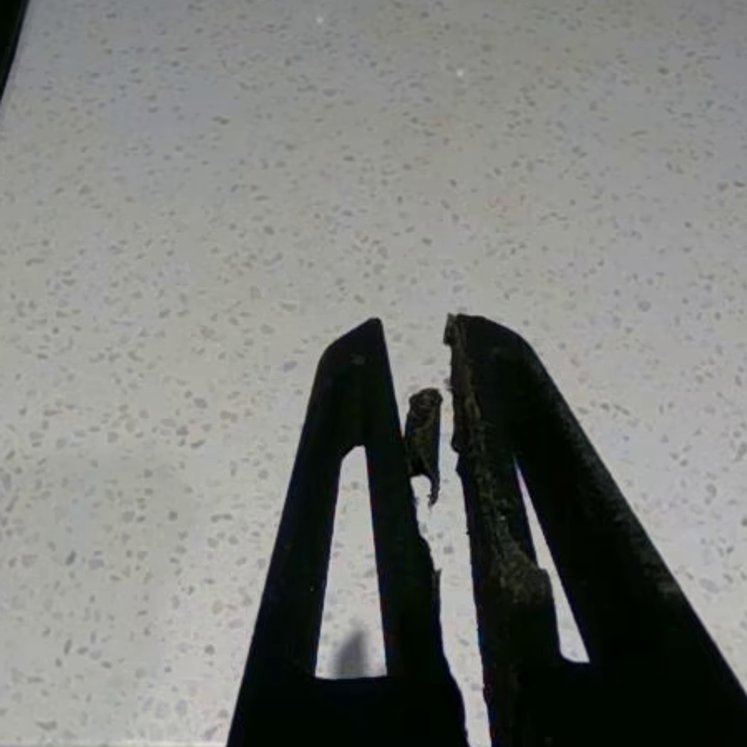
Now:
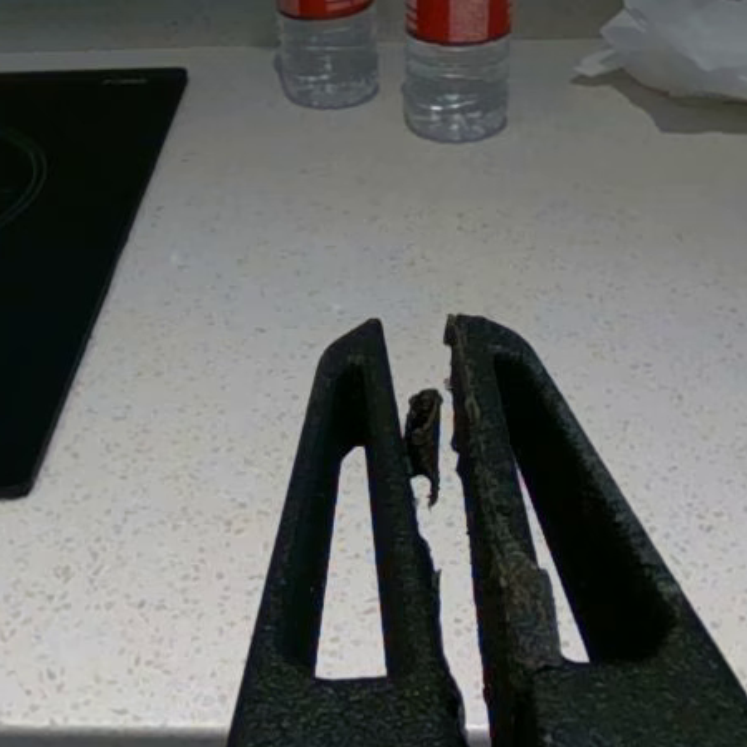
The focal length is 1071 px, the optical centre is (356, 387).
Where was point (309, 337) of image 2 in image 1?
[287, 139]
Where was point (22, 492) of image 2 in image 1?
out of view
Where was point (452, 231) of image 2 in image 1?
out of view
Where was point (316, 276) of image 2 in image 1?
[294, 33]
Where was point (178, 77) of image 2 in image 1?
out of view
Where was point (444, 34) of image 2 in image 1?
out of view
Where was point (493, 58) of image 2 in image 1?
out of view
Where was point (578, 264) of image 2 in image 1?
[648, 19]
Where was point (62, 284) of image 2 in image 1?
out of view
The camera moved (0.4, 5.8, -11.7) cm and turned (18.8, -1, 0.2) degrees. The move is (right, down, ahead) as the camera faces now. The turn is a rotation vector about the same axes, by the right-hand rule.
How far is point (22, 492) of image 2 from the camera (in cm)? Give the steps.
Same point in image 1: out of view, so can't triangulate
Estimated depth ≈ 41.1 cm
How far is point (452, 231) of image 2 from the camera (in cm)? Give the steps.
Same point in image 1: out of view, so can't triangulate
Estimated depth ≈ 55.7 cm
